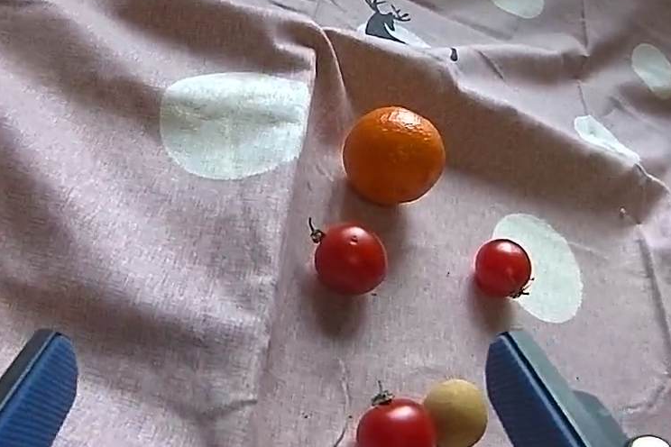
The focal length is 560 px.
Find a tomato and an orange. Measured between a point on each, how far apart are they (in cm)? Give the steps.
Tomato: at (394, 432), depth: about 17.0 cm
Orange: at (394, 155), depth: about 24.1 cm
Offset in the image plane: about 9.7 cm
Depth offset = 24.1 - 17.0 = 7.1 cm
Total distance = sqrt(offset in the image plane^2 + depth offset^2) = sqrt(9.7^2 + 7.1^2) = 12.0 cm
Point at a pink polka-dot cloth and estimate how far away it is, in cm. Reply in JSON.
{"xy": [63, 82], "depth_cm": 23.1}
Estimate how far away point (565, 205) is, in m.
0.317
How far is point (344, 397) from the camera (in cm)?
19.7
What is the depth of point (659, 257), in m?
0.296
